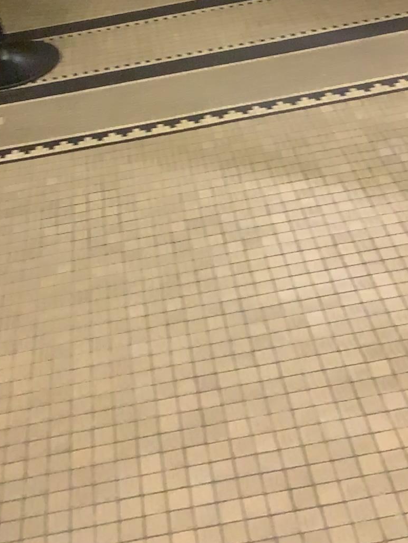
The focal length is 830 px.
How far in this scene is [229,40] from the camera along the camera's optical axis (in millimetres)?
3143

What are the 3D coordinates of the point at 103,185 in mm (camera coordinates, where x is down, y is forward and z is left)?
(-252, 2437, 297)

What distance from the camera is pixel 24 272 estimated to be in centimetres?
216

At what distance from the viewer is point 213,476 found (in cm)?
160

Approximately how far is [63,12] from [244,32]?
35.7 inches

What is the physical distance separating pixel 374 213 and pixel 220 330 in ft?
1.86

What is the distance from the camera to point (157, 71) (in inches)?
118

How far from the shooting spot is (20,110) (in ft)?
9.48

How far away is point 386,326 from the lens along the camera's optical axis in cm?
185

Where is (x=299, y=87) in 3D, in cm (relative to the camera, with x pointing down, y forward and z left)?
(-62, 276, -32)

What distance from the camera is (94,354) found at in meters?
1.89

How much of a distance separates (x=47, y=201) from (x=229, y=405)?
3.17 ft

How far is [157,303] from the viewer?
6.56 feet

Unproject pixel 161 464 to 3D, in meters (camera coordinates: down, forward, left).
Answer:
(0.37, 1.64, 0.08)

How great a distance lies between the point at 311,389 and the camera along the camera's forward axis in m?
1.74
